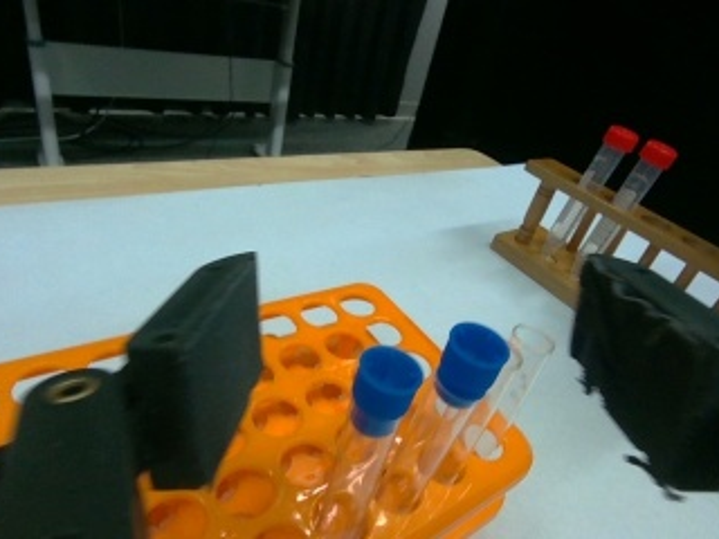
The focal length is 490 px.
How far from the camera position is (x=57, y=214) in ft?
1.100

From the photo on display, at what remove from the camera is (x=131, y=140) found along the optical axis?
1.834m

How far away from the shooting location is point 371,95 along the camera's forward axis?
100.01 inches

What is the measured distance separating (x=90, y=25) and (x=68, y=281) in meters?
1.724

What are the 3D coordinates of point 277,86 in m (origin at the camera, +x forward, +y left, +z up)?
(1.752, 0.292, 0.654)

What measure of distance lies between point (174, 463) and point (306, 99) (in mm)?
2435

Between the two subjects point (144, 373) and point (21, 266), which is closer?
point (144, 373)

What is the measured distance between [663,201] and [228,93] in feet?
4.580

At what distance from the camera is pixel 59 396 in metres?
0.063

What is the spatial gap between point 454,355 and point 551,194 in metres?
0.314

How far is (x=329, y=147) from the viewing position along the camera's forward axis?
2214mm

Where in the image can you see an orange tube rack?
[313, 369]

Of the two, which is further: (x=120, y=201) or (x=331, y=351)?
(x=120, y=201)

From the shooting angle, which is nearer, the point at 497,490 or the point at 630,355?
the point at 630,355

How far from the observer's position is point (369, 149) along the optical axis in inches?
90.25

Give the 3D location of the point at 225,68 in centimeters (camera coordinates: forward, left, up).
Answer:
(165.8, 45.1, 67.9)

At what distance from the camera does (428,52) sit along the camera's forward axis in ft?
8.522

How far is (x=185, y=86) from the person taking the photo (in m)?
1.627

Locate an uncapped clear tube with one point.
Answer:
(529, 349)
